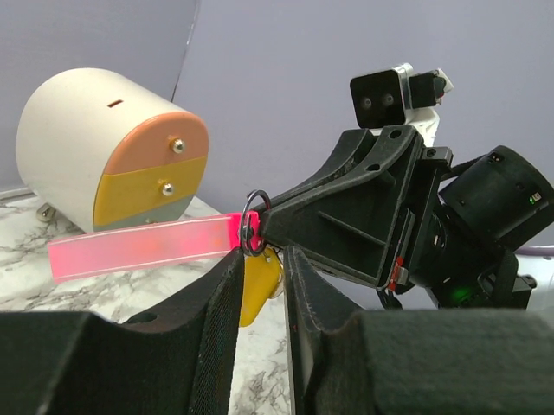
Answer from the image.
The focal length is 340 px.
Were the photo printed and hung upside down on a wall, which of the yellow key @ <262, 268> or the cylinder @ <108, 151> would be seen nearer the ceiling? the yellow key
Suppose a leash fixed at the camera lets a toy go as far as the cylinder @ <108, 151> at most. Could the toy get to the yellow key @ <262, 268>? yes
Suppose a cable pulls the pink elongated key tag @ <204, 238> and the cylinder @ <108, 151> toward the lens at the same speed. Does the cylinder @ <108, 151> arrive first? no
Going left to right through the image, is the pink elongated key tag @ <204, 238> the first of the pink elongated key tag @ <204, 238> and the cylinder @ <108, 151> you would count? no
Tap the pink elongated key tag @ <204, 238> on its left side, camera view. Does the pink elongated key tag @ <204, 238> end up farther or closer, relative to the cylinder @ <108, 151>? farther
